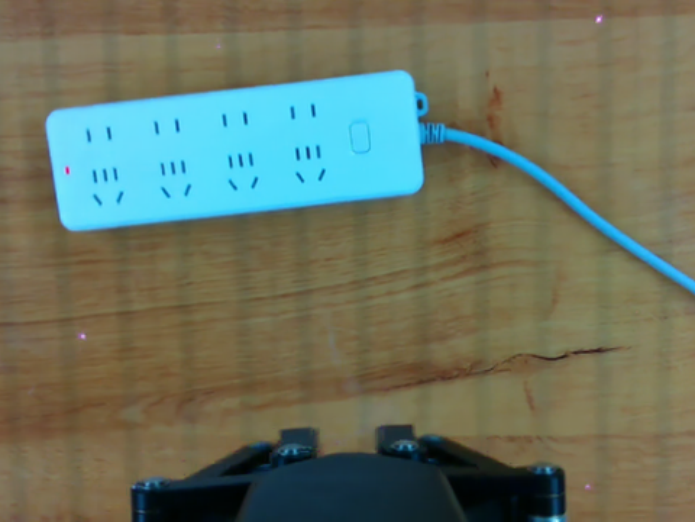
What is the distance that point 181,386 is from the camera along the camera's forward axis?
17.46 inches

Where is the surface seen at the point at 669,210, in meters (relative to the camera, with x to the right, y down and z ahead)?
(0.212, -0.033, 0.430)

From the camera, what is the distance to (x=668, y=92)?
0.425 meters

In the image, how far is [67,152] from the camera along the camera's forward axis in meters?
0.406

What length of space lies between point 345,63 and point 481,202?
0.127 meters

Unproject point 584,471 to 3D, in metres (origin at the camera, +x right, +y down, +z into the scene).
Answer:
(0.160, 0.143, 0.442)

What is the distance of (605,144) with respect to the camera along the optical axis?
428mm

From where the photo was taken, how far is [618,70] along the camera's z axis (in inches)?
16.72

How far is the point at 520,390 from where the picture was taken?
439 mm

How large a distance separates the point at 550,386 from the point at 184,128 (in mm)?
291

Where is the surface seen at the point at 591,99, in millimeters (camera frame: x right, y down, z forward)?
(158, -105, 426)

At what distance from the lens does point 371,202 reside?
1.424 feet

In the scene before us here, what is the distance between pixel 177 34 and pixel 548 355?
32.3 cm

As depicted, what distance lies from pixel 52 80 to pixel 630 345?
420 mm

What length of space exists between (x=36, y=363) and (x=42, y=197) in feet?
0.365

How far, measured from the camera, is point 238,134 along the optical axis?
40.4 centimetres

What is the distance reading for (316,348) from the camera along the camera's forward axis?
0.440m

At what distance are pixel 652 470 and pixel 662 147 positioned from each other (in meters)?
0.216
